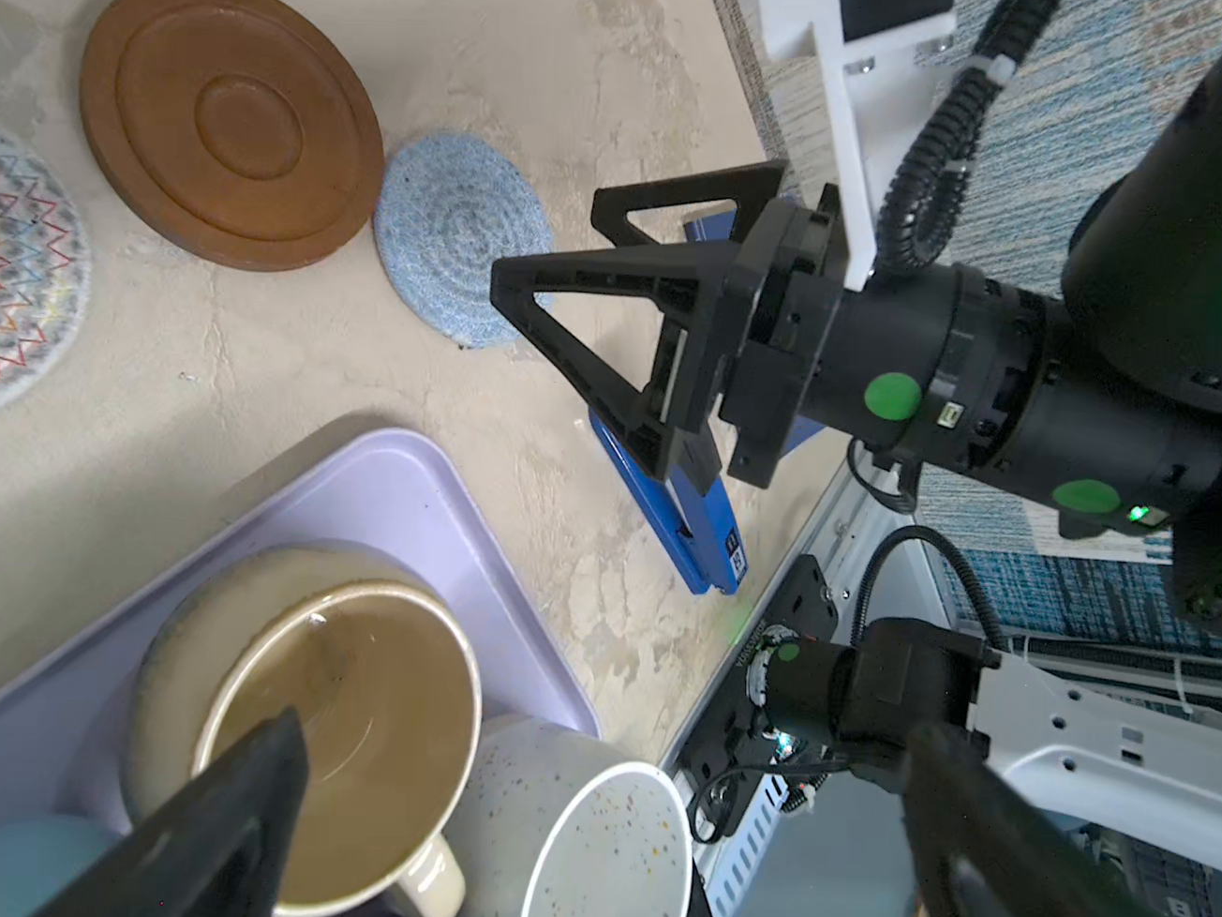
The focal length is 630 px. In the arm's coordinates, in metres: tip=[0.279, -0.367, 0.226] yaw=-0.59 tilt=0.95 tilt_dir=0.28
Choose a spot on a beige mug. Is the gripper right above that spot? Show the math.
Beige mug: at (402, 729)
Where the gripper would land: (255, 629)
Offset right in the picture: about 0.036 m
Offset up in the picture: about -0.029 m
Picture right, in the arm's axes = (cos(yaw), sin(yaw)) = (cos(-0.59), sin(-0.59)) = (0.831, -0.556)
Picture up, in the arm's axes = (-sin(yaw), cos(yaw)) = (0.556, 0.831)
Move = offset right * picture right + offset up * picture up = 0.036 * (0.831, -0.556) + (-0.029) * (0.556, 0.831) = (0.014, -0.044) m
New position = tip + move = (0.279, -0.367) + (0.014, -0.044) = (0.293, -0.411) m
Distance to move = sqrt(0.014^2 + (-0.044)^2) = 0.046 m
Lined up (within 0.02 m)? 0.046 >= 0.02, so no
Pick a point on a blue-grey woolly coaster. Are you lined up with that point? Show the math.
Blue-grey woolly coaster: at (458, 213)
Where the gripper would land: (255, 629)
Offset right in the picture: about 0.073 m
Offset up in the picture: about 0.184 m
Picture right, in the arm's axes = (cos(yaw), sin(yaw)) = (cos(-0.59), sin(-0.59)) = (0.831, -0.556)
Picture up, in the arm's axes = (-sin(yaw), cos(yaw)) = (0.556, 0.831)
Move = offset right * picture right + offset up * picture up = 0.073 * (0.831, -0.556) + 0.184 * (0.556, 0.831) = (0.163, 0.112) m
New position = tip + move = (0.279, -0.367) + (0.163, 0.112) = (0.442, -0.255) m
Distance to move = sqrt(0.163^2 + 0.112^2) = 0.198 m
Lined up (within 0.02 m)? 0.198 >= 0.02, so no
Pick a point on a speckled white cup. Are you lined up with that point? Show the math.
Speckled white cup: at (589, 908)
Where the gripper would land: (255, 629)
Offset right in the picture: about 0.119 m
Offset up in the picture: about -0.107 m
Picture right, in the arm's axes = (cos(yaw), sin(yaw)) = (cos(-0.59), sin(-0.59)) = (0.831, -0.556)
Picture up, in the arm's axes = (-sin(yaw), cos(yaw)) = (0.556, 0.831)
Move = offset right * picture right + offset up * picture up = 0.119 * (0.831, -0.556) + (-0.107) * (0.556, 0.831) = (0.039, -0.155) m
New position = tip + move = (0.279, -0.367) + (0.039, -0.155) = (0.318, -0.522) m
Distance to move = sqrt(0.039^2 + (-0.155)^2) = 0.160 m
Lined up (within 0.02 m)? 0.160 >= 0.02, so no
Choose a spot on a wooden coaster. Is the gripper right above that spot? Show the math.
Wooden coaster: at (227, 111)
Where the gripper would land: (255, 629)
Offset right in the picture: about -0.032 m
Offset up in the picture: about 0.186 m
Picture right, in the arm's axes = (cos(yaw), sin(yaw)) = (cos(-0.59), sin(-0.59)) = (0.831, -0.556)
Picture up, in the arm's axes = (-sin(yaw), cos(yaw)) = (0.556, 0.831)
Move = offset right * picture right + offset up * picture up = -0.032 * (0.831, -0.556) + 0.186 * (0.556, 0.831) = (0.077, 0.172) m
New position = tip + move = (0.279, -0.367) + (0.077, 0.172) = (0.356, -0.195) m
Distance to move = sqrt(0.077^2 + 0.172^2) = 0.188 m
Lined up (within 0.02 m)? 0.188 >= 0.02, so no
